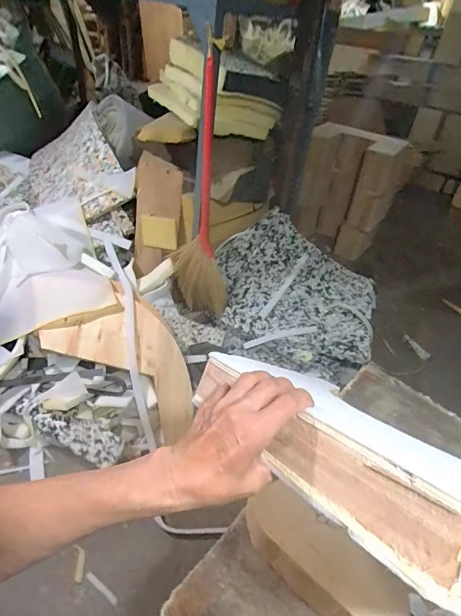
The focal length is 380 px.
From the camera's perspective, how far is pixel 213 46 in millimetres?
1234

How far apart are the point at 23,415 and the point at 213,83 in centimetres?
143.7

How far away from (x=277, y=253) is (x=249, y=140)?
0.520 meters

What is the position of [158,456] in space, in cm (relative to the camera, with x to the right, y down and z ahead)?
(-6.3, 13.0, 33.1)

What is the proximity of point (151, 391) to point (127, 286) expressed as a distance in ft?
2.037

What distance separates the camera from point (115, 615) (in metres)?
1.137

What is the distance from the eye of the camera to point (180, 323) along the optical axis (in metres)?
1.785

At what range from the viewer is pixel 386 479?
10.48 inches

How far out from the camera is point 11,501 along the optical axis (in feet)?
1.035

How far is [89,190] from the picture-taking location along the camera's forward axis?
192.0cm

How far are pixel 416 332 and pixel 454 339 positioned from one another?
22.7 centimetres

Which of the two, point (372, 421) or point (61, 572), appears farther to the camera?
point (61, 572)

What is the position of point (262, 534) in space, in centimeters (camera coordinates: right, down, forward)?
(5.0, 35.3, 58.6)

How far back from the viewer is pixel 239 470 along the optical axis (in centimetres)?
32.0

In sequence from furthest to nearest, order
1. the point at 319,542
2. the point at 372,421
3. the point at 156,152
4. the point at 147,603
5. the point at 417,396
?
1. the point at 156,152
2. the point at 147,603
3. the point at 417,396
4. the point at 319,542
5. the point at 372,421

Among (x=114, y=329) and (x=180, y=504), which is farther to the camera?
(x=114, y=329)

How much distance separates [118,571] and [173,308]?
1067 mm

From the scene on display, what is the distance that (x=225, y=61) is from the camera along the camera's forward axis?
143.7cm

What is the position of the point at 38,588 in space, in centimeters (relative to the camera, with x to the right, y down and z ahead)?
(-58.8, 85.6, 115.0)

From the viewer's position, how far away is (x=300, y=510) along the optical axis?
0.620 m

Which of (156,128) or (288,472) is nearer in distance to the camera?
(288,472)

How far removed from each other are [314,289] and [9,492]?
66.29 inches

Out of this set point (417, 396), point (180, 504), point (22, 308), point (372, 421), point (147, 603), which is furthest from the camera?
point (22, 308)
